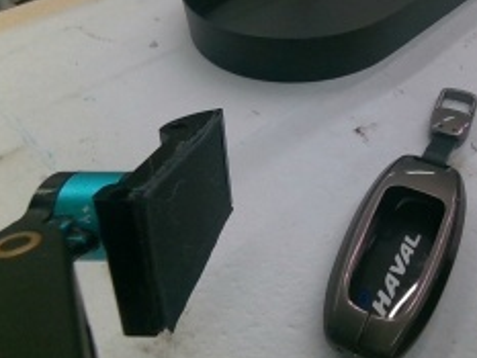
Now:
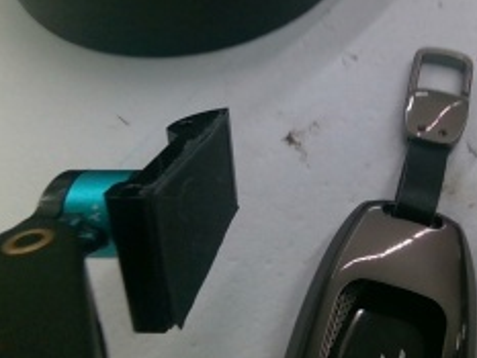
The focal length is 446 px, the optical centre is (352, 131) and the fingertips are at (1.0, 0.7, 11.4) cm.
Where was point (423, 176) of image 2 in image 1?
[439, 148]
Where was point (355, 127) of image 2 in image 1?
[399, 128]
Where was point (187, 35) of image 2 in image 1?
[299, 68]
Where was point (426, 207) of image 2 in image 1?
[440, 161]
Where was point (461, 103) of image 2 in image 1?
[468, 117]
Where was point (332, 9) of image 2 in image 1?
[389, 64]
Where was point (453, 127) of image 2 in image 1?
[461, 129]
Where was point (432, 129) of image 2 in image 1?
[448, 128]
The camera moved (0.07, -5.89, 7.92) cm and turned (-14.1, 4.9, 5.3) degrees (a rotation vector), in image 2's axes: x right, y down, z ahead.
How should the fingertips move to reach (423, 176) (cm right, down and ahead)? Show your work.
Match in image 1: (439, 148)
Lens distortion: small
Corrected for the turn = (439, 148) rotated by (14.1, -4.9, -5.3) degrees = (397, 31)
Parallax in y = 31 − 176 = -145 px
Pixels from centre = 31 − 131 = -100 px
Depth = (focal length × move down − pixels from centre × move ahead) / parallax = (446 × (-5.89) − (-100) × 7.92) / (-145) = (-2626.94 − (-792)) / (-145) = -1834.94 / (-145) = 12.7 cm
Right of the camera = (x − centre x) × depth / focal length = (423 − 352) × 12.7 / 446 = 2.0 cm
Down from the camera = (y − centre y) × depth / focal length = (176 − 131) × 12.7 / 446 = 1.3 cm
Offset = (right, down, depth) − fingertips = (2.0, 1.3, 12.7) − (1.0, 0.7, 11.4) = (1.0, 0.6, 1.3) cm
Between the fingers? maybe
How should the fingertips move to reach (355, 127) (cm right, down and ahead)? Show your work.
Match in image 1: (399, 128)
Lens distortion: small
Corrected for the turn = (399, 128) rotated by (14.1, -4.9, -5.3) degrees = (356, 13)
Parallax in y = 13 − 127 = -114 px
Pixels from centre = 13 − 131 = -118 px
Depth = (focal length × move down − pixels from centre × move ahead) / parallax = (446 × (-5.89) − (-118) × 7.92) / (-114) = (-2626.94 − (-934.56)) / (-114) = -1692.38 / (-114) = 14.8 cm
Right of the camera = (x − centre x) × depth / focal length = (355 − 352) × 14.8 / 446 = 0.1 cm
Down from the camera = (y − centre y) × depth / focal length = (127 − 131) × 14.8 / 446 = -0.1 cm
Offset = (right, down, depth) − fingertips = (0.1, -0.1, 14.8) − (1.0, 0.7, 11.4) = (-0.9, -0.8, 3.4) cm
Between the fingers? no
